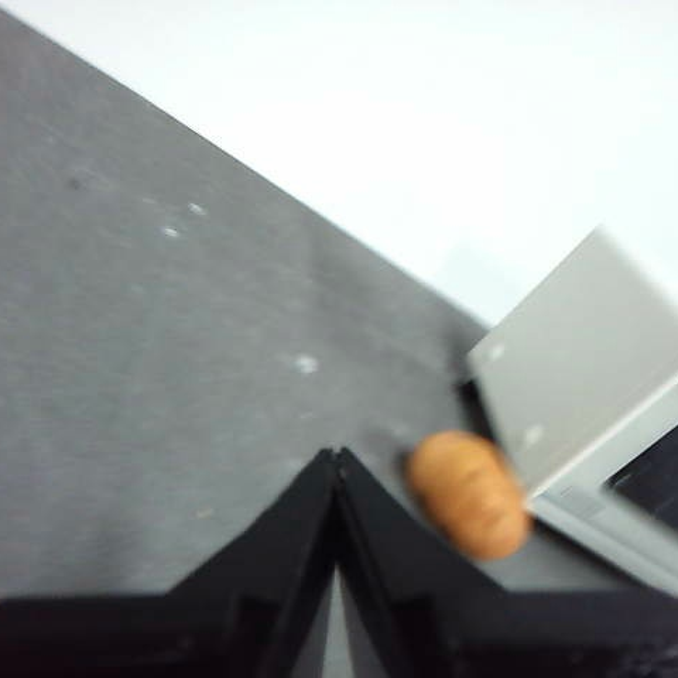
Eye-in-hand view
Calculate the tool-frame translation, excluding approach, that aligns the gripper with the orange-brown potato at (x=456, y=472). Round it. 3 in to the right, then 6 in down
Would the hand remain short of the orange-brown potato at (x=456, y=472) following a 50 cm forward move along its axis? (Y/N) N
